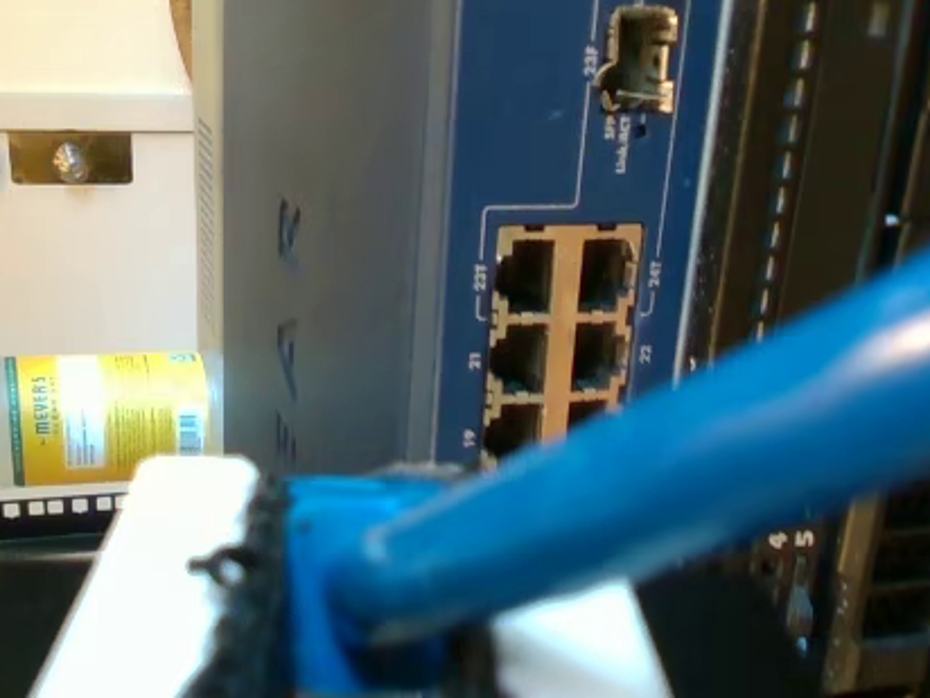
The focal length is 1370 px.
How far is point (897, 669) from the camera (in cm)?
25.7
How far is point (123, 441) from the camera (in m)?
0.680
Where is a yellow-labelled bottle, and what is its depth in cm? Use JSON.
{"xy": [28, 421], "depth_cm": 66.5}
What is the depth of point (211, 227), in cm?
45.9
